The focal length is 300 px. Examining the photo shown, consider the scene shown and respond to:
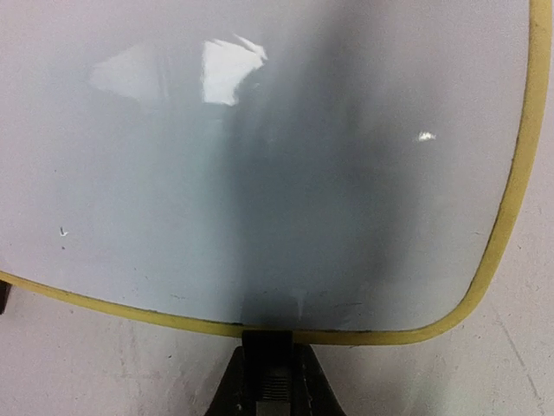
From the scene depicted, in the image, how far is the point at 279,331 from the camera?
96 mm

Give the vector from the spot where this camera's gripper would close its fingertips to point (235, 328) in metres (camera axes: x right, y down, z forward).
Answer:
(-0.015, -0.007, 0.009)

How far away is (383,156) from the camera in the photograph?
7.9 centimetres

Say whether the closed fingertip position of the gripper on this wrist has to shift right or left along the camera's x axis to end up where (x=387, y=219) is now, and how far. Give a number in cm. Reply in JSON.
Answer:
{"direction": "right", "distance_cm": 3.3}

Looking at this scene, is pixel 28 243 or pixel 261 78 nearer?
pixel 261 78

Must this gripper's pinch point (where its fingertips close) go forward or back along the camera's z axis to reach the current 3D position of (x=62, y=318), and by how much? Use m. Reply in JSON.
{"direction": "forward", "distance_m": 0.019}

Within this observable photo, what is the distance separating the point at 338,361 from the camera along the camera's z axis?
98 mm

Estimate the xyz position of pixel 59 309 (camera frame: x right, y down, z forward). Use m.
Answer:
(-0.103, 0.049, 0.115)

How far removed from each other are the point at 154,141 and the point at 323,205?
5.3 cm

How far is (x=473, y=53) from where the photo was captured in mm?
65

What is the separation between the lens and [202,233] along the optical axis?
91mm

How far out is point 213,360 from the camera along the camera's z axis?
102mm

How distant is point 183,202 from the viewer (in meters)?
0.09

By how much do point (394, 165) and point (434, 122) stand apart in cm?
1.8

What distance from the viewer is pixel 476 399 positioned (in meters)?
0.08

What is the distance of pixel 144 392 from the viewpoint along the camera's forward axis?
0.10 m

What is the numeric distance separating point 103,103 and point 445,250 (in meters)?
0.12

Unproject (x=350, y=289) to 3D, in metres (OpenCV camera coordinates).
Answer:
(0.026, 0.026, 0.093)

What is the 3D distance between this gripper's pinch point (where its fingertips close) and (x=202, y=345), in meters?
0.03

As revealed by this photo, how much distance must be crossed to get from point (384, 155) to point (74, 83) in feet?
0.33

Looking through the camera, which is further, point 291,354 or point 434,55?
point 291,354

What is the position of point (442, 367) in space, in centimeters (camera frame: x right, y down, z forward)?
(6.7, 6.2, 9.2)

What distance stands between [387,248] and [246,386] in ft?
0.20

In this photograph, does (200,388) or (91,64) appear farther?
(200,388)

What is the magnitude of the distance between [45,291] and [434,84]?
0.18 metres
